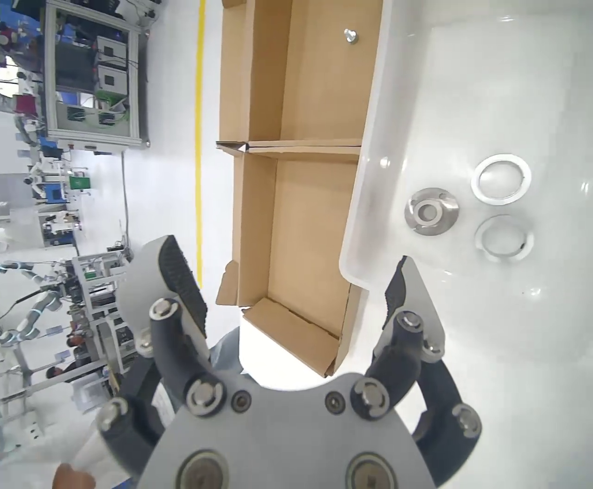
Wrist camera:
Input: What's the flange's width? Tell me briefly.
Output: 5.4 cm wide.
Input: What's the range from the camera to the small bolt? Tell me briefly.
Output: Maybe 27.0 cm.
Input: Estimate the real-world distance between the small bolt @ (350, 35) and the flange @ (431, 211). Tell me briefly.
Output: About 24.9 cm.
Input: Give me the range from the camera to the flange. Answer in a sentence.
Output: It's roughly 24.4 cm from the lens.
